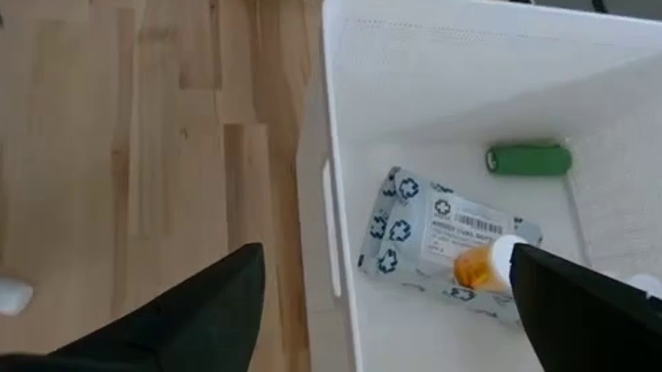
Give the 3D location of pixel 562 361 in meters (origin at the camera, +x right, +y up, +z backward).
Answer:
(0.046, -0.035, -0.083)

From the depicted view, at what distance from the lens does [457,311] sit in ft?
1.455

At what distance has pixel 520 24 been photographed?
31.5cm

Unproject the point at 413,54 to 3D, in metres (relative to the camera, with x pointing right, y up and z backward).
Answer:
(0.065, 0.103, -0.335)

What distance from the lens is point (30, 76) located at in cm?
42.7

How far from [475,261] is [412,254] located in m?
0.057

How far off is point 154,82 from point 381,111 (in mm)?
236

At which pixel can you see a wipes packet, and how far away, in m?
(433, 238), 0.417 m

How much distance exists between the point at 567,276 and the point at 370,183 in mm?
387

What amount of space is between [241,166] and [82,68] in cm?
18.5

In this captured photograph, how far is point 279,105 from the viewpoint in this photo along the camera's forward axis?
1.573 feet

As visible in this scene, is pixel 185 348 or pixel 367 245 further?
pixel 367 245

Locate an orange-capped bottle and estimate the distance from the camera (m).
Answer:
(487, 262), 0.355 m

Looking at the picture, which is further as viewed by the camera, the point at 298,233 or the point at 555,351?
the point at 298,233

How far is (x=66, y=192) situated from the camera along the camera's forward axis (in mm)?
402

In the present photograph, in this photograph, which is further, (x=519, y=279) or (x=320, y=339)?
(x=320, y=339)

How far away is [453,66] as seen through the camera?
14.07 inches

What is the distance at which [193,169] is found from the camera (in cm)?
43.6

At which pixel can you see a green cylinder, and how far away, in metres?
(530, 157), 0.501 metres

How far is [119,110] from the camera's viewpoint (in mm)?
437
